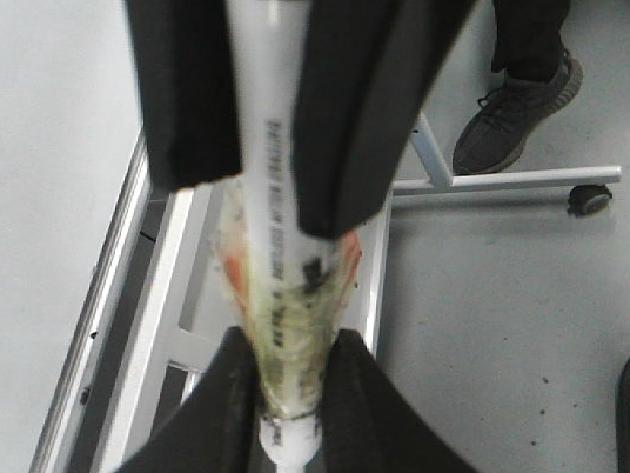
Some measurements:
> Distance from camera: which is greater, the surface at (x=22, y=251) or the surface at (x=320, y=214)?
That's the surface at (x=22, y=251).
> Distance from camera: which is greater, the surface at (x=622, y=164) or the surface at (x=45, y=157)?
That's the surface at (x=622, y=164).
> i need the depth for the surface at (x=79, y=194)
It's about 29.8 centimetres away.
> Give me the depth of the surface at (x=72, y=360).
Maybe 29.3 centimetres.
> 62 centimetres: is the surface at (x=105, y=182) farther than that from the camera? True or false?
false
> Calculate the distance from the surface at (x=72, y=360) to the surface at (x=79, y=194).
8.4 centimetres or so.
